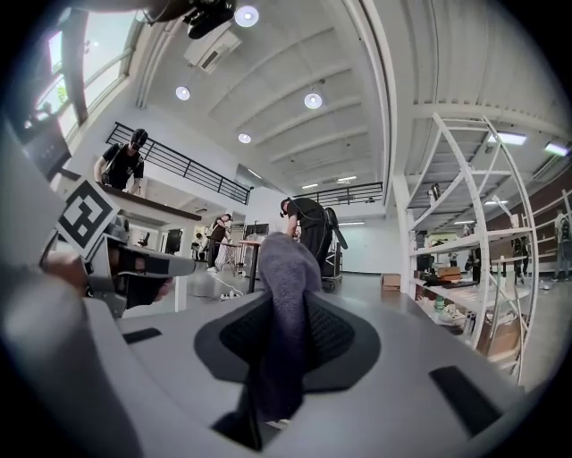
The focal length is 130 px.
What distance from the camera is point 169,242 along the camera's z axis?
285.6 cm

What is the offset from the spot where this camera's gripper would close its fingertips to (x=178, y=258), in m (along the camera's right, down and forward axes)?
(-0.132, -0.009, 0.035)

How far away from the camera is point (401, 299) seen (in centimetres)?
150.4

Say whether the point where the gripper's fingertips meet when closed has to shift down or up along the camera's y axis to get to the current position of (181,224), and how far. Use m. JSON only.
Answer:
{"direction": "up", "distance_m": 0.055}

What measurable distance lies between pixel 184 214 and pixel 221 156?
20.243ft

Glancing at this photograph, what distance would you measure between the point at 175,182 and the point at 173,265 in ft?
18.059

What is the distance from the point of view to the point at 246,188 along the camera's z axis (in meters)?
6.577

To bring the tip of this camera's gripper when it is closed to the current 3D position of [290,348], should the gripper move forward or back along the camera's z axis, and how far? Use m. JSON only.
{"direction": "back", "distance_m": 0.023}

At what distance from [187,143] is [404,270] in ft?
25.088

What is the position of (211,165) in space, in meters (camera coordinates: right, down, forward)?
(-3.250, -2.546, 5.050)

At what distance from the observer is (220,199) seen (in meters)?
5.285

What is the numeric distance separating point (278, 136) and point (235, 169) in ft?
8.526

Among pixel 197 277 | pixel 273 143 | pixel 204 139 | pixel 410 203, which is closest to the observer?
pixel 410 203

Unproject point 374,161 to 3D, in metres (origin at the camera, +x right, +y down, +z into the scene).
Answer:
(4.396, -3.158, 5.687)

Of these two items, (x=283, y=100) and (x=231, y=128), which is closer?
(x=283, y=100)

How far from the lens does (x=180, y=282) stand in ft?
1.959

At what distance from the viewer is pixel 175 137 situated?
3.743 metres

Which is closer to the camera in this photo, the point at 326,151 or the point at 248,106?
the point at 248,106

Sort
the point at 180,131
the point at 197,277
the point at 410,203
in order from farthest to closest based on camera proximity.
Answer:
the point at 180,131
the point at 197,277
the point at 410,203

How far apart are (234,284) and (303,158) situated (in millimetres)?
6886

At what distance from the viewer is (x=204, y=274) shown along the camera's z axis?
254.7 cm

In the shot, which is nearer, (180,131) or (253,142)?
(180,131)

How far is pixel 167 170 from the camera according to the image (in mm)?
3570

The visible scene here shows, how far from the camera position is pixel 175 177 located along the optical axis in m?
3.819

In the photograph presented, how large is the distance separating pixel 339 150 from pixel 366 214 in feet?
11.865

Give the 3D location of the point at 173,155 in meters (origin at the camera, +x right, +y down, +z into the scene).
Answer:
(-4.158, -2.540, 3.738)

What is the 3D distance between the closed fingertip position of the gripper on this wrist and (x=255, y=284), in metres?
2.618
